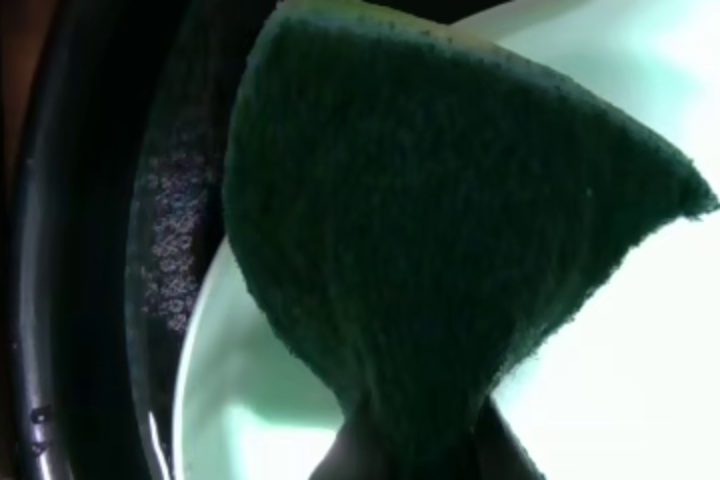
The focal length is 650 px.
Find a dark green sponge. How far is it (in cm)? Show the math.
Location: (421, 253)
Opposite edges: (266, 314), (543, 67)
Span in pixels = √((543 − 266)² + (314 − 67)²) = 371 px
Physical span ≈ 4.9 cm
Distance = focal length × physical span ÷ span in pixels = 650 × 4.9 ÷ 371 = 8.6 cm
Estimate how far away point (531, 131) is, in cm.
8.0
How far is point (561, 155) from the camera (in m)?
0.080
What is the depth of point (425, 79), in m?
0.080
